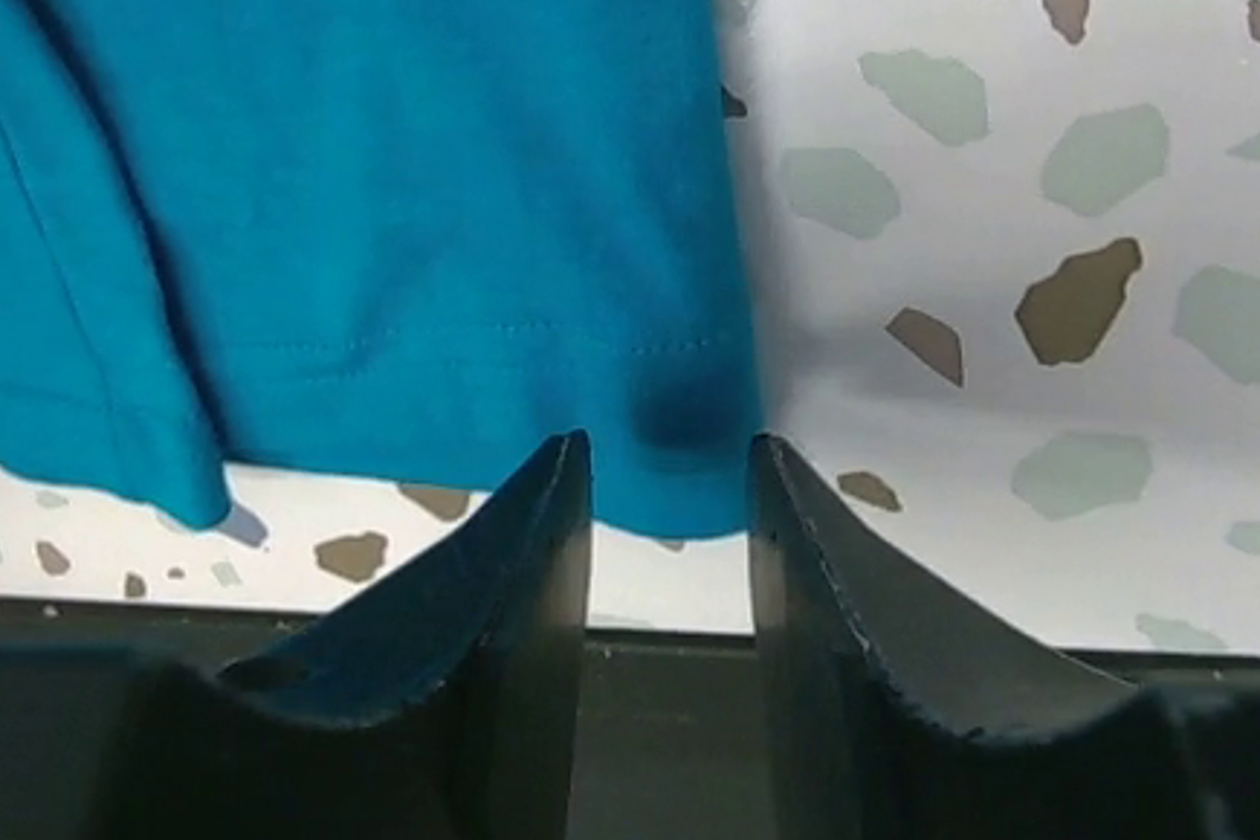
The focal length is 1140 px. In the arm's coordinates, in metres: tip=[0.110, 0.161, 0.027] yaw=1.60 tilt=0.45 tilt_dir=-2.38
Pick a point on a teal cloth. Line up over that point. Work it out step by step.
Teal cloth: pixel (227, 70)
Where the gripper would land: (705, 391)
Offset right in the picture ≈ -0.071 m
Offset up in the picture ≈ 0.041 m
Picture right, in the arm's axes = (cos(yaw), sin(yaw)) = (cos(1.60), sin(1.60)) = (-0.029, 1.000)
Picture up, in the arm's axes = (-sin(yaw), cos(yaw)) = (-1.000, -0.029)
Move = offset right * picture right + offset up * picture up = -0.071 * (-0.029, 1.000) + 0.041 * (-1.000, -0.029) = (-0.039, -0.072) m
New position = tip + move = (0.110, 0.161) + (-0.039, -0.072) = (0.071, 0.089) m
Length of the move = sqrt((-0.039)^2 + (-0.072)^2) = 0.082 m
Lined up to begin with (within 0.02 m)? 0.082 >= 0.02, so no
